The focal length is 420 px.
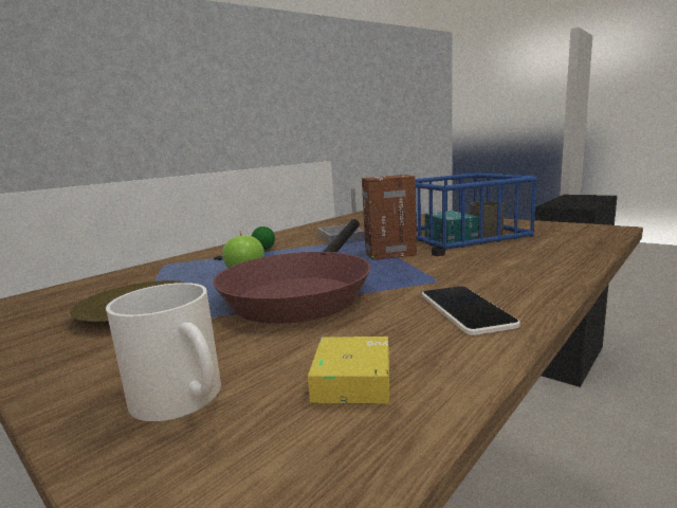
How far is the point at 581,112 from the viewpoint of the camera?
2114 mm

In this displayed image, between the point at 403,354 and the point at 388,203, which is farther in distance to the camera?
the point at 388,203

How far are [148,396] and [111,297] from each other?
380 mm

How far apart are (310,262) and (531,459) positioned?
1.23 metres

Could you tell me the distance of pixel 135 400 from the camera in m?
0.37

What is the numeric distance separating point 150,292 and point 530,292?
50.9cm

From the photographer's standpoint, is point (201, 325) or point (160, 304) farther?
point (160, 304)

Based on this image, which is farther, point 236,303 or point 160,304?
point 236,303

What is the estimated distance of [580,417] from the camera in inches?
64.82

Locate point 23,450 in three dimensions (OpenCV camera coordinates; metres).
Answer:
(-0.261, 0.163, 0.345)

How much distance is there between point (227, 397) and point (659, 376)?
7.189ft

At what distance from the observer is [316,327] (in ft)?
1.78

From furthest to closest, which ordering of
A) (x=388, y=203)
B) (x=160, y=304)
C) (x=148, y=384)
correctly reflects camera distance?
(x=388, y=203) > (x=160, y=304) > (x=148, y=384)

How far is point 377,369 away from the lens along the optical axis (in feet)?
1.23

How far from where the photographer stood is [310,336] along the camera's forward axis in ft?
1.70

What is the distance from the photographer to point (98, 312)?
633mm

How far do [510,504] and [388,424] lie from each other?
1228mm

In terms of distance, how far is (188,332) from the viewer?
346 millimetres

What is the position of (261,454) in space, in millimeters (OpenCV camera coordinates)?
(-59, 154, 320)

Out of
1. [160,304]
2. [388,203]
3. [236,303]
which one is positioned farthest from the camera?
[388,203]

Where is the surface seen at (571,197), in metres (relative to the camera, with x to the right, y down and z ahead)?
(1.119, -0.272, 1.995)

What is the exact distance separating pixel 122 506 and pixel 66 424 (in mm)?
137

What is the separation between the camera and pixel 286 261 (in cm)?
74.9
